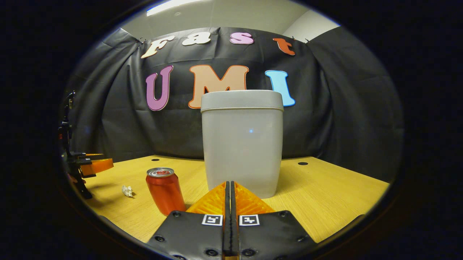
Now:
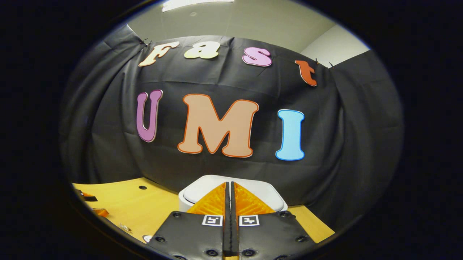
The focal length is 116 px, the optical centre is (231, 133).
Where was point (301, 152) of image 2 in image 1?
[292, 99]
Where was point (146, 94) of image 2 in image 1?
[155, 73]
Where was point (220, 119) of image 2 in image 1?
[220, 79]
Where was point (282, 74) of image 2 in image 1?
[263, 47]
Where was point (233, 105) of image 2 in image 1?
[229, 69]
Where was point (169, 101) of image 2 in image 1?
[177, 74]
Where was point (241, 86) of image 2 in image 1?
[233, 57]
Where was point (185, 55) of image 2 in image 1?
[183, 43]
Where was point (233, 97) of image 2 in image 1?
[228, 64]
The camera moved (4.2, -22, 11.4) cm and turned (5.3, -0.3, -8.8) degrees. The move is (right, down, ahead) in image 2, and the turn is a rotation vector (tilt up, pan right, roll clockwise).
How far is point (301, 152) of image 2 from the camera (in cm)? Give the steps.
Same point in image 1: (292, 99)
Lens distortion: too large to triangulate
Depth ≈ 50.8 cm
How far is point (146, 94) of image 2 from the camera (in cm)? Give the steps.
Same point in image 1: (155, 73)
Lens distortion: too large to triangulate
Depth ≈ 47.3 cm
